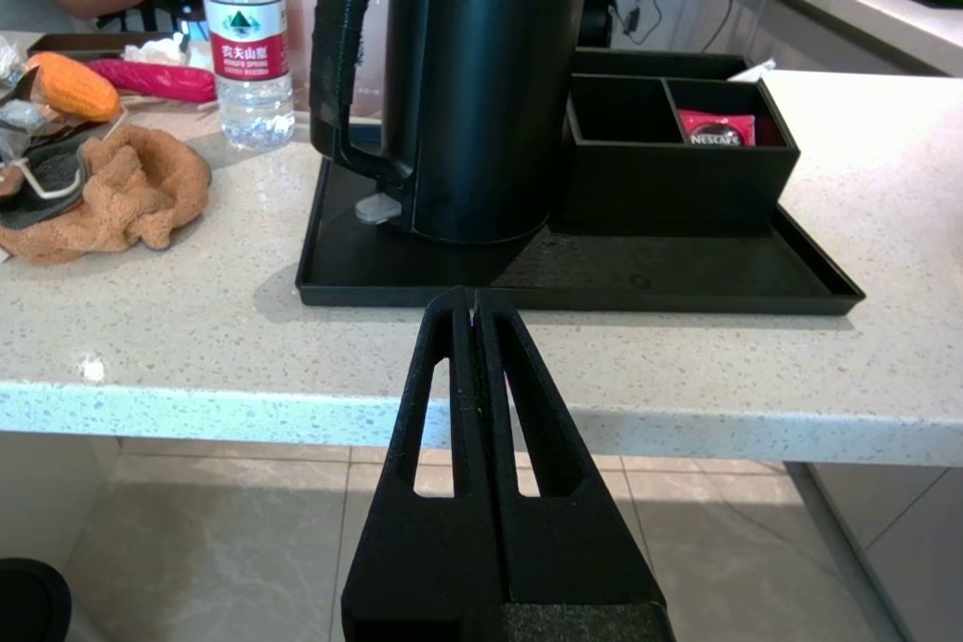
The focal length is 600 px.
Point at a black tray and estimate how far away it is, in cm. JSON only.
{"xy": [642, 268], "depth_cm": 43.5}
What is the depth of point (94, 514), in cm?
126.7
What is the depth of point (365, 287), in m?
0.381
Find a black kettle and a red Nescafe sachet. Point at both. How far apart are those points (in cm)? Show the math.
Black kettle: pixel (460, 168), depth ≈ 40.7 cm
Red Nescafe sachet: pixel (708, 128), depth ≈ 49.3 cm
Difference across the image ≈ 22.0 cm
Depth difference = 49.3 − 40.7 = 8.6 cm
Total distance = √(difference across the image² + depth difference²) = √(22.0² + 8.6²) = 23.6 cm
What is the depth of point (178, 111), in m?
0.607
